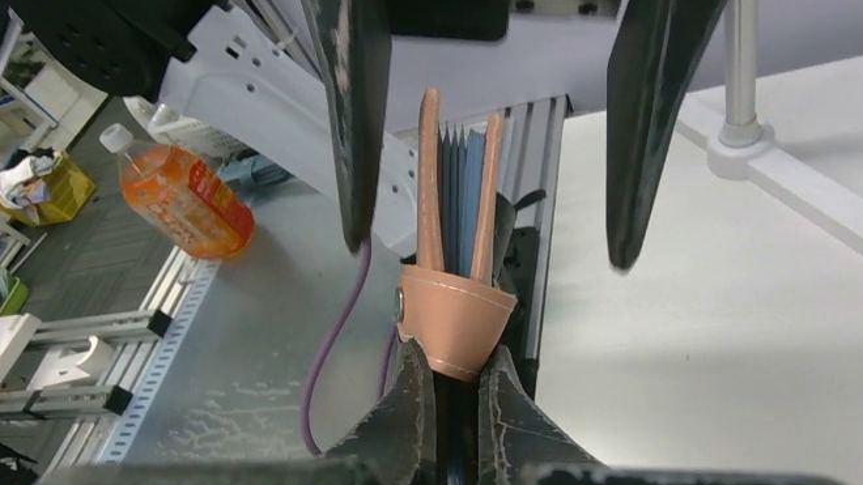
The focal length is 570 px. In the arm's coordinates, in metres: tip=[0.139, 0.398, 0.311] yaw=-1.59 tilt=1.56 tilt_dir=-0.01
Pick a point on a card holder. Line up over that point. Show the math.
Card holder: pixel (454, 314)
Where the gripper would land: (461, 355)
Offset right in the image ~ 0.010 m
Offset up in the image ~ -0.010 m (measured in the arm's xy plane; from this camera angle, the point appears above the landing spot)
Image right, in the arm's axes = (cos(yaw), sin(yaw)) = (cos(-1.59), sin(-1.59)) = (-0.019, -1.000)
Image up, in the arm's axes = (-sin(yaw), cos(yaw)) = (1.000, -0.019)
Move = offset right * image right + offset up * image up = 0.010 * (-0.019, -1.000) + (-0.010) * (1.000, -0.019) = (-0.010, -0.010) m
New position = tip + move = (0.139, 0.398) + (-0.010, -0.010) = (0.129, 0.388) m
Distance to move = sqrt((-0.010)**2 + (-0.010)**2) = 0.014 m
Lined up to begin with (within 0.02 m)? 0.014 < 0.02, so yes
